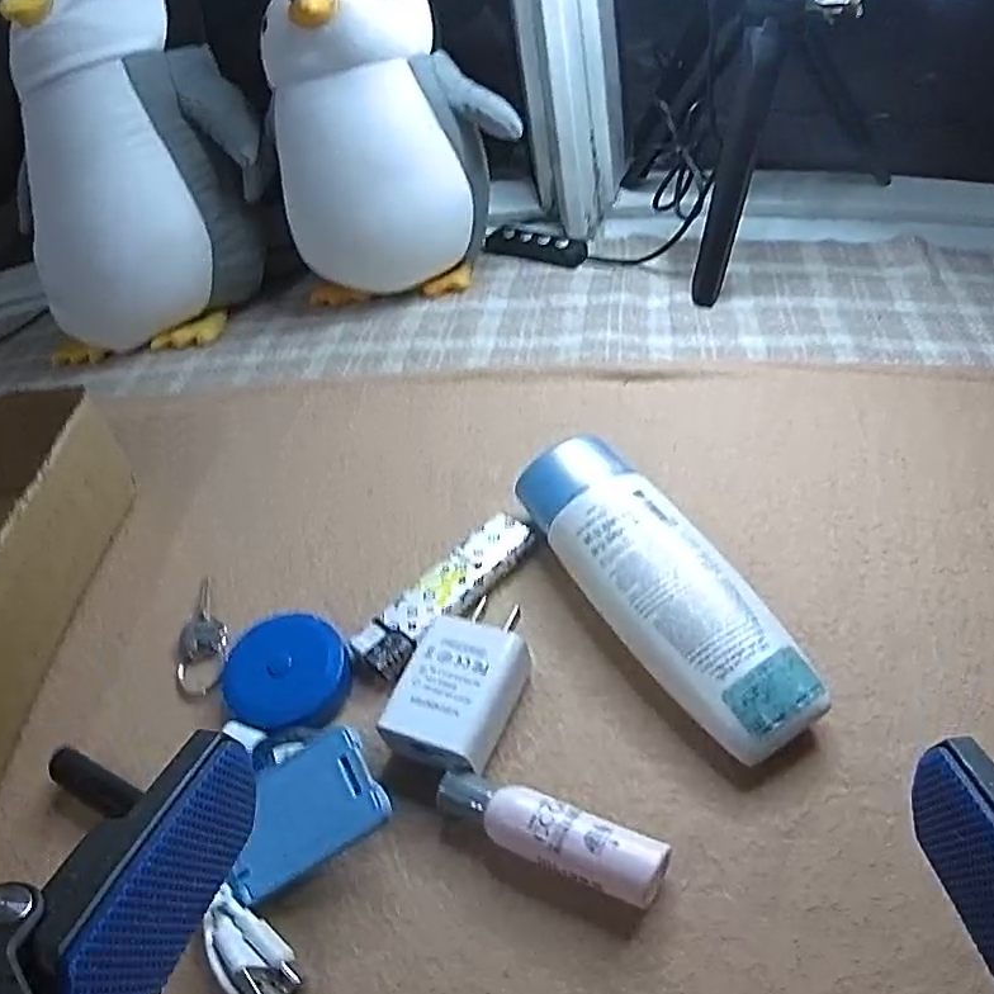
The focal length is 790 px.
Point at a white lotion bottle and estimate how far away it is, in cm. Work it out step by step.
Position in the image: (672, 597)
Edges: (621, 639), (717, 551)
Size in the image = √((717 − 621)² + (639 − 551)²) = 130 px
Actual size ≈ 4.5 cm
Distance from the camera = focal length × actual size / size in the image = 790 × 4.5 / 130 = 27.3 cm
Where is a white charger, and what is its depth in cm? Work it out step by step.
Position in the image: (453, 700)
Edges: (421, 763), (490, 625)
Size in the image = √((490 − 421)² + (763 − 625)²) = 154 px
Actual size ≈ 5.1 cm
Distance from the camera = focal length × actual size / size in the image = 790 × 5.1 / 154 = 26.2 cm
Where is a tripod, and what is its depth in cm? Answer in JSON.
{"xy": [777, 19], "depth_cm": 34.8}
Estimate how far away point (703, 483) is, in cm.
32.7
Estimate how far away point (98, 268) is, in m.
0.410
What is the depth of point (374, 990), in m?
0.196
